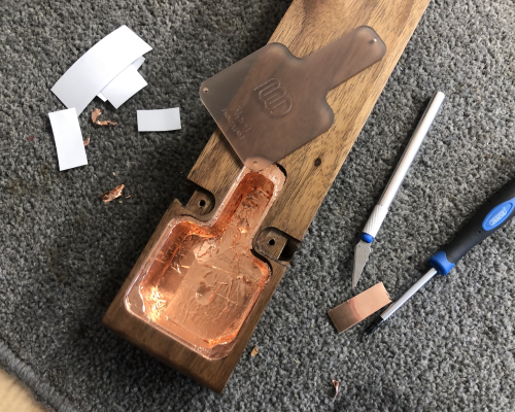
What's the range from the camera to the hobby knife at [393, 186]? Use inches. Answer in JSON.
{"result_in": 15.8}
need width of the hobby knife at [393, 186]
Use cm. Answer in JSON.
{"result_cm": 0.8}
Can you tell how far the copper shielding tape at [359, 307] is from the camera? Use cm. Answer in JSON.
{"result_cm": 39.7}
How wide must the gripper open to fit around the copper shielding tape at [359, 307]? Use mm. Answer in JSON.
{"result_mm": 15}
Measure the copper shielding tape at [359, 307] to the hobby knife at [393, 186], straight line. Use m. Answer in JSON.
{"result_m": 0.085}
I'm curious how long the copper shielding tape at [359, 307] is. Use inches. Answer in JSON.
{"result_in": 1.6}
